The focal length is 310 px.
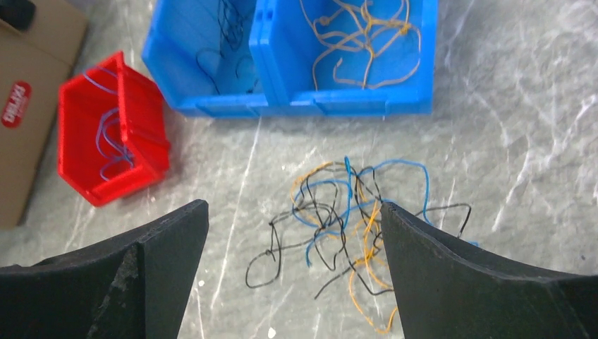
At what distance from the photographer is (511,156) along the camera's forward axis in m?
0.29

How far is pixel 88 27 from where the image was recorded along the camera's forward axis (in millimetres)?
591

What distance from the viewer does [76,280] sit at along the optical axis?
2.50 inches

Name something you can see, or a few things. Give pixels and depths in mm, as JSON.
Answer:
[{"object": "red bin", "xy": [116, 186], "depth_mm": 404}]

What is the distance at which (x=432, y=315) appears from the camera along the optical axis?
0.09m

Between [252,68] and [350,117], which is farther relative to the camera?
[252,68]

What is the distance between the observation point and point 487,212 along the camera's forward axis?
11.14 inches

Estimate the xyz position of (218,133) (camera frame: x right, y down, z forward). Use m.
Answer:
(-0.118, -0.048, 0.417)

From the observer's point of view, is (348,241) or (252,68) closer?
(348,241)

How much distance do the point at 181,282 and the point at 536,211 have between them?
11.69 inches

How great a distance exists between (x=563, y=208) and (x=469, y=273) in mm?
273

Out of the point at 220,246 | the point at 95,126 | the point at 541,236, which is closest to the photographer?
the point at 541,236

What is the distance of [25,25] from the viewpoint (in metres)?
0.47

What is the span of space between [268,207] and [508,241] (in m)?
0.24

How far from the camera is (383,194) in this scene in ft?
1.05

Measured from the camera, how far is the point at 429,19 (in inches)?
9.10

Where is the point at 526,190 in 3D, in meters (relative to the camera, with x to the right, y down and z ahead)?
(0.203, 0.020, 0.277)

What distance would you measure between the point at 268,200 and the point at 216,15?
0.28m
